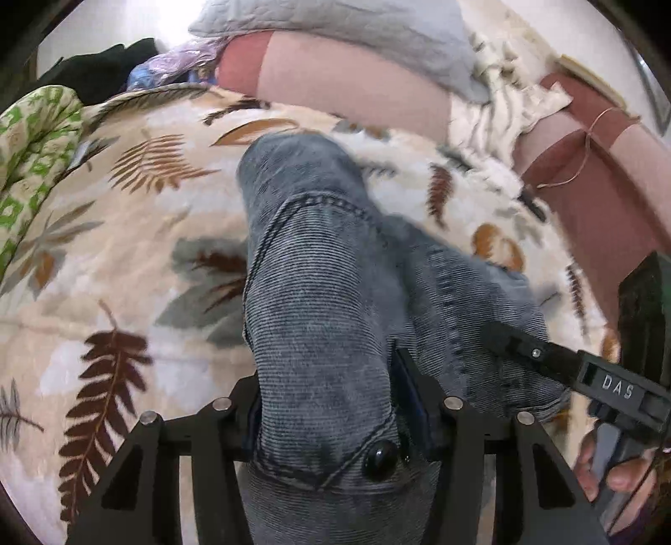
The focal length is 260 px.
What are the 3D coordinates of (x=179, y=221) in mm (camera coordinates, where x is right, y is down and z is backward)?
(-144, -62, -202)

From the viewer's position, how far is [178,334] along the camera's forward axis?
152 millimetres

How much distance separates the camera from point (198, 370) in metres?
0.144

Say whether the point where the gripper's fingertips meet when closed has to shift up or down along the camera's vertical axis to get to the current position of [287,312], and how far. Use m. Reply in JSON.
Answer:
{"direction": "up", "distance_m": 0.026}

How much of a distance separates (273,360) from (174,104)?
49.0 centimetres

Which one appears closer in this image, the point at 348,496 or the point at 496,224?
the point at 348,496

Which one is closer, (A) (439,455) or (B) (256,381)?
(A) (439,455)

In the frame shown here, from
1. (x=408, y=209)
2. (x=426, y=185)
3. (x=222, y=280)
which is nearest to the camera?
(x=222, y=280)

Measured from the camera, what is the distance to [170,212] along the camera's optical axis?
0.204 metres

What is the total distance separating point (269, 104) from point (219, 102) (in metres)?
0.098

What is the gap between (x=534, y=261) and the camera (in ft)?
1.194

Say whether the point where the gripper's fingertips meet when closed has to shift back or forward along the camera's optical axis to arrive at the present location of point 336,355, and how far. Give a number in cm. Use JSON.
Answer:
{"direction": "back", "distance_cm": 4.9}

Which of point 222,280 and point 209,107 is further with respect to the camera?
point 209,107

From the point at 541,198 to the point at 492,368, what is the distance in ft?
2.758

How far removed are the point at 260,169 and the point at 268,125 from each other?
29.9cm

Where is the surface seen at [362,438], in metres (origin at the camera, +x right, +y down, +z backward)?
(0.009, 0.049, -0.073)

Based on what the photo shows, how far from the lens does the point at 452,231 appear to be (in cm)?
31.7

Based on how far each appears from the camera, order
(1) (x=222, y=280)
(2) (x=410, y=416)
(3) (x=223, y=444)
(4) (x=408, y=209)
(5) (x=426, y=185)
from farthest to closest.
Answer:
1. (5) (x=426, y=185)
2. (4) (x=408, y=209)
3. (1) (x=222, y=280)
4. (2) (x=410, y=416)
5. (3) (x=223, y=444)

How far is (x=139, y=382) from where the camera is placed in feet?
0.406

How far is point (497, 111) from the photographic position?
0.404 metres

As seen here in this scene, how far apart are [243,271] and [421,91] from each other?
523 millimetres

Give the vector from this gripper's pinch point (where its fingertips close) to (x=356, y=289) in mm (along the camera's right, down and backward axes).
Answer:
(9, -34, 34)

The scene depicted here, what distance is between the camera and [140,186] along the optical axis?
0.208 metres

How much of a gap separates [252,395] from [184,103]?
49.6 cm

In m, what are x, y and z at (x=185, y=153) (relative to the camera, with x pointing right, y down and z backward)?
(-0.192, -0.175, -0.258)

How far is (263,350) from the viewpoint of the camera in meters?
0.085

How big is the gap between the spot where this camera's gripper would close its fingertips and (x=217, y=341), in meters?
0.085
